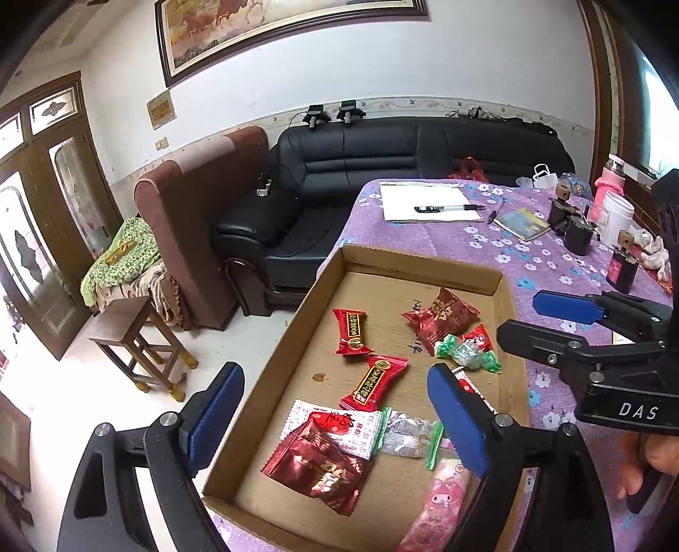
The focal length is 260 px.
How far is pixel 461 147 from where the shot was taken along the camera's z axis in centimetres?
112.0

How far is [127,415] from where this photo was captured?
3.248 feet

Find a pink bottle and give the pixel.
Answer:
[609,187]

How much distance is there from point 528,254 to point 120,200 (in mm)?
3399

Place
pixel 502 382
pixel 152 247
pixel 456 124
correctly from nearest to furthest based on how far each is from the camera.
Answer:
pixel 502 382 → pixel 456 124 → pixel 152 247

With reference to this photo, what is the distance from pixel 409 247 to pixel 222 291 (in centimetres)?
117.2

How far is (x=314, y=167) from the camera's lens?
1.346 metres

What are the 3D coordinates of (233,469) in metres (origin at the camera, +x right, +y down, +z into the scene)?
(-0.077, 0.132, 0.152)

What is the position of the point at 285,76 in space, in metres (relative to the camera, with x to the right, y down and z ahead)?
(-0.318, -1.383, 1.213)

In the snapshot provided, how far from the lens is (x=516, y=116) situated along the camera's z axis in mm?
1044

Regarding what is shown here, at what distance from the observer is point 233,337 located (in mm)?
1341

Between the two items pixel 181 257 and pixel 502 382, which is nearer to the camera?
pixel 502 382

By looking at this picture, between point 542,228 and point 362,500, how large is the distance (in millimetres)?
516

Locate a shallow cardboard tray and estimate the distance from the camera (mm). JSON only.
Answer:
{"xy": [425, 266], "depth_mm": 291}

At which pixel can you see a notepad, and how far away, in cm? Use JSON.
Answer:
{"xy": [429, 202], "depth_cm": 48.0}

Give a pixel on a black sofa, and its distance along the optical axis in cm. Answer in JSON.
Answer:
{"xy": [382, 170], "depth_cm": 126.6}

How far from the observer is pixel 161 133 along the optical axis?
155.0cm

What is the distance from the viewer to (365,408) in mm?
183

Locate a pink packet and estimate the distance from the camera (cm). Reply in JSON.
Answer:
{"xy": [437, 505], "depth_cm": 11.9}

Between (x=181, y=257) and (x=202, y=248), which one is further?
(x=202, y=248)

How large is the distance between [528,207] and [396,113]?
4.072 feet

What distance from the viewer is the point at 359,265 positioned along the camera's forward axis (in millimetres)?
325

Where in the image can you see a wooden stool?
(140,340)
